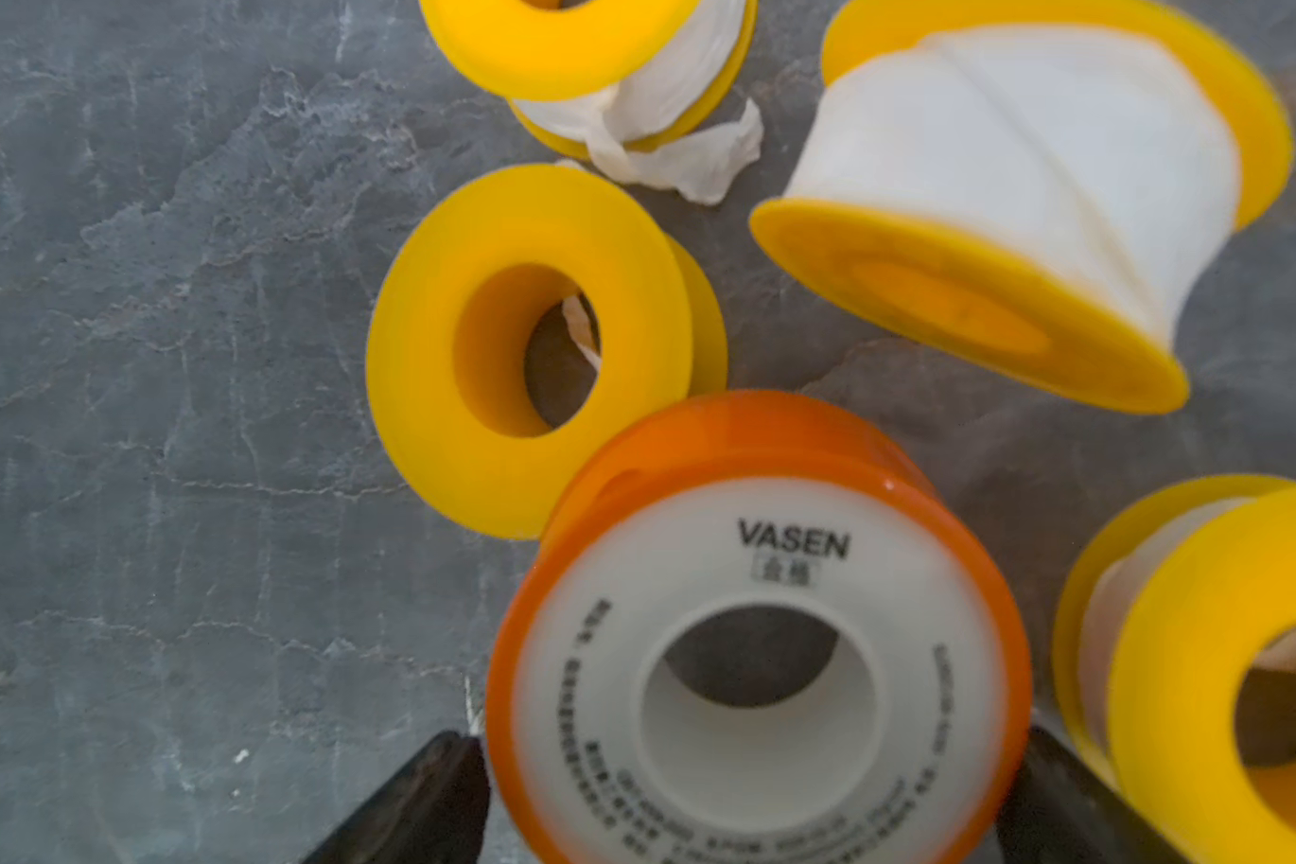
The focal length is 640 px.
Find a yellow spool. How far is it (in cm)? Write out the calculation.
Position in the image: (537, 235)
Edges: (386, 451), (661, 231)
Apparent span = √((661 - 386)² + (451 - 231)²) = 352 px
True span ≈ 5.8 cm
Depth = focal length · true span / apparent span = 640 · 5.8 / 352 = 10.5 cm
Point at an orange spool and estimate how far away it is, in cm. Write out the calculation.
Position in the image: (745, 830)
Edges: (529, 575), (1006, 790)
Apparent span = √((1006 - 529)² + (790 - 575)²) = 523 px
True span ≈ 6.8 cm
Depth = focal length · true span / apparent span = 640 · 6.8 / 523 = 8.3 cm
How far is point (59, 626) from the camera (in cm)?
15.5
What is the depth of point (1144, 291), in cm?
6.4
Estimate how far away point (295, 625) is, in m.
0.141
